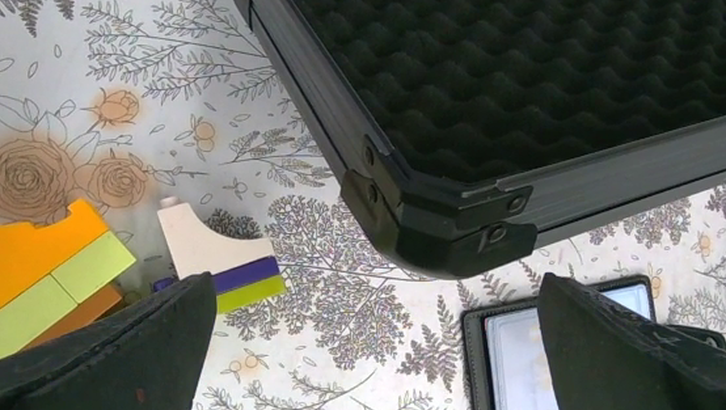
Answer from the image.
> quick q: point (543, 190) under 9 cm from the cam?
no
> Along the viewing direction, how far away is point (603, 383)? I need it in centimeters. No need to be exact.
Approximately 10 cm.
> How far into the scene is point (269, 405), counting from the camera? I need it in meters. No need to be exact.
It's 0.32 m away.
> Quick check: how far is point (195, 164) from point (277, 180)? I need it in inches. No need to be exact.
Best guess: 2 in.
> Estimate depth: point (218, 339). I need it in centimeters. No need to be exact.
It's roughly 31 cm from the lens.
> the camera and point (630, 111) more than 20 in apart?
no
